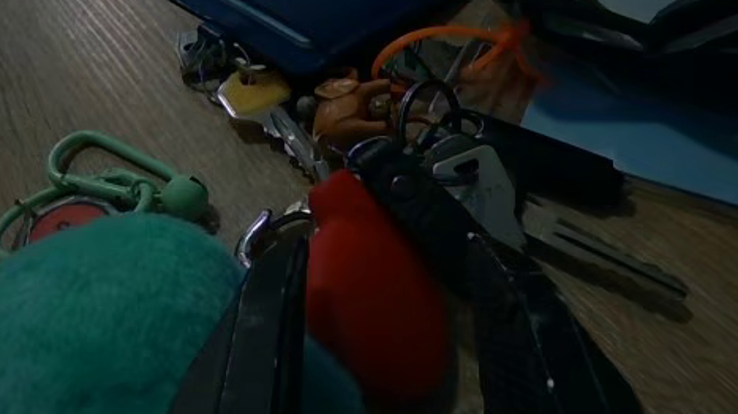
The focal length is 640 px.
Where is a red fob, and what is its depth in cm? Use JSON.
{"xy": [372, 293], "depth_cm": 13.5}
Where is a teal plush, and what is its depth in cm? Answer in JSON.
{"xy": [71, 386], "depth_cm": 9.8}
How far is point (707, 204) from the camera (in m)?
0.180
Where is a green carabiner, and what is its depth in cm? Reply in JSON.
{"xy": [94, 173], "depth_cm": 19.4}
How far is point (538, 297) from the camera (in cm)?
8.6
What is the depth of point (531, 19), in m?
0.206
